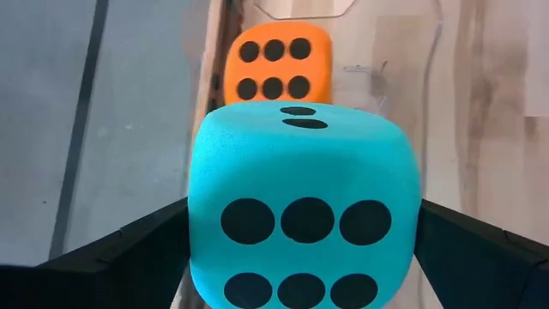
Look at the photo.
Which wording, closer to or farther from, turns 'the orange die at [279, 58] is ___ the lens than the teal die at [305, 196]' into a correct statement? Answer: Farther from.
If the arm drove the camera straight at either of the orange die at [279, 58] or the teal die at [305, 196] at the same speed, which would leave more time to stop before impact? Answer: The orange die.
